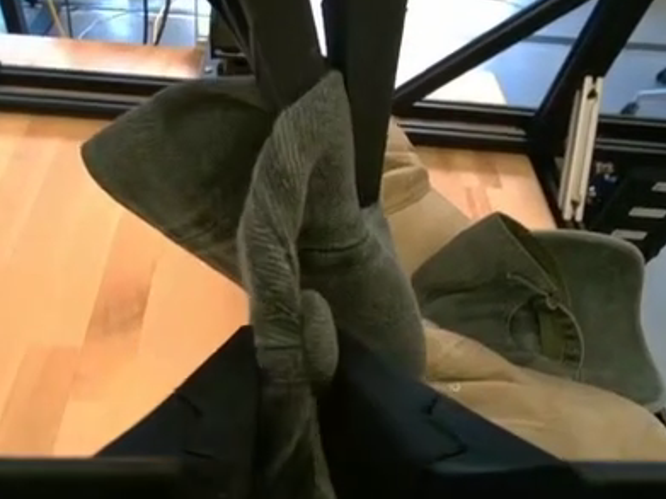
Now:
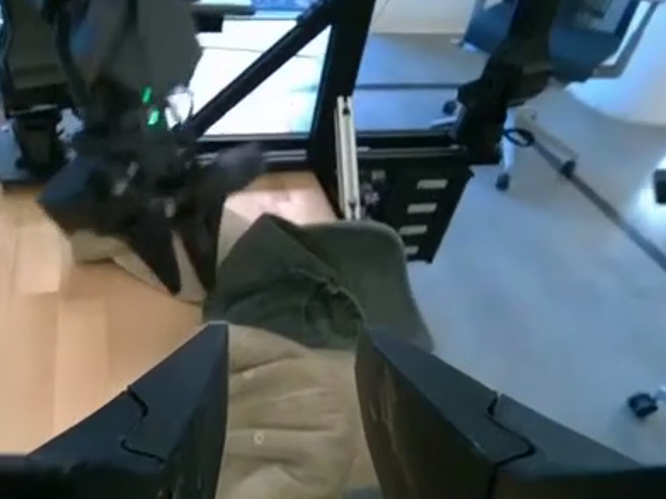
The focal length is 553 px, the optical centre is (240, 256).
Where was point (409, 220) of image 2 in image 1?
[627, 224]
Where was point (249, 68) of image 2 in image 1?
[488, 34]
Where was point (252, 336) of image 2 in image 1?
[462, 346]
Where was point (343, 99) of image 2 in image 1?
[591, 80]
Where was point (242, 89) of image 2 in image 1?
[474, 56]
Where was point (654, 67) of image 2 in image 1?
out of view
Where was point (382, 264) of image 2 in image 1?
[612, 286]
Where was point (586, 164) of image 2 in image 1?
out of view
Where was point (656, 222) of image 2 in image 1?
out of view
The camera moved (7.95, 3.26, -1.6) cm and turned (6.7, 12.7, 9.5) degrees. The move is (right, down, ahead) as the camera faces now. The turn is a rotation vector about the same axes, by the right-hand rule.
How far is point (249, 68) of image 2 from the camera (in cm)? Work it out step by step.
In image 1: (488, 34)
Lens distortion: small
Corrected for the turn = (488, 34) rotated by (-6.7, -12.7, -9.5) degrees = (316, 93)
Disparity in x = 316 - 249 = 67 px
Pixels from centre = 316 - 240 = 76 px
Depth = (focal length * move right - pixels from centre * move ahead) / disparity = (553 * 7.95 - 76 * (-1.6)) / 67 = (4396.35 - (-121.6)) / 67 = 4517.95 / 67 = 67.4 cm
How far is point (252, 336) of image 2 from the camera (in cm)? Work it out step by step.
In image 1: (462, 346)
Lens distortion: small
Corrected for the turn = (462, 346) rotated by (-6.7, -12.7, -9.5) degrees = (349, 379)
Disparity in x = 349 - 252 = 97 px
Pixels from centre = 349 - 240 = 109 px
Depth = (focal length * move right - pixels from centre * move ahead) / disparity = (553 * 7.95 - 109 * (-1.6)) / 97 = (4396.35 - (-174.4)) / 97 = 4570.75 / 97 = 47.1 cm
